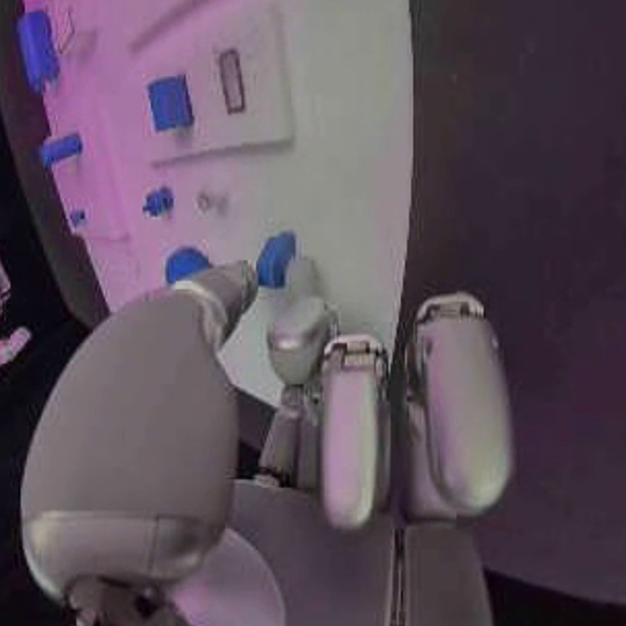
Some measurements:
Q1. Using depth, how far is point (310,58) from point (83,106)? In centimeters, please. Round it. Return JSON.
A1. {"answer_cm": 21}

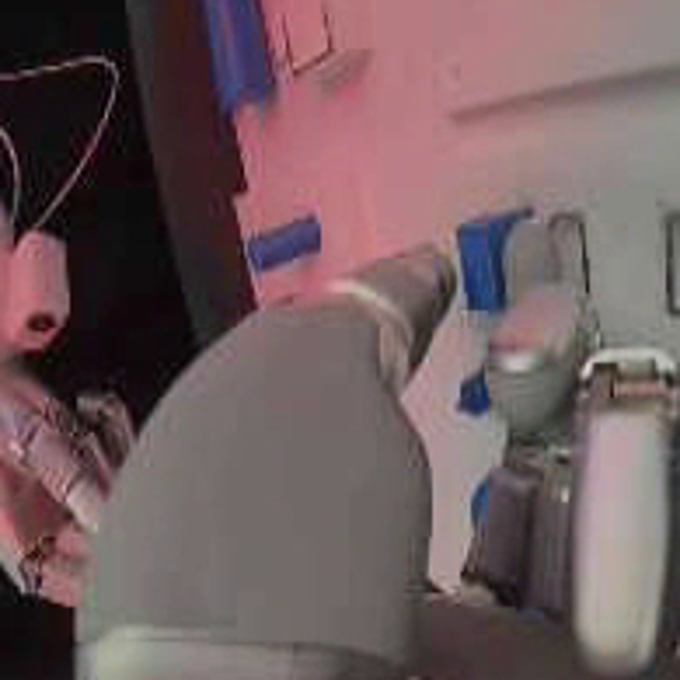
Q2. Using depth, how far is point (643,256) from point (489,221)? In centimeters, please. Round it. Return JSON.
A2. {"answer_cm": 5}

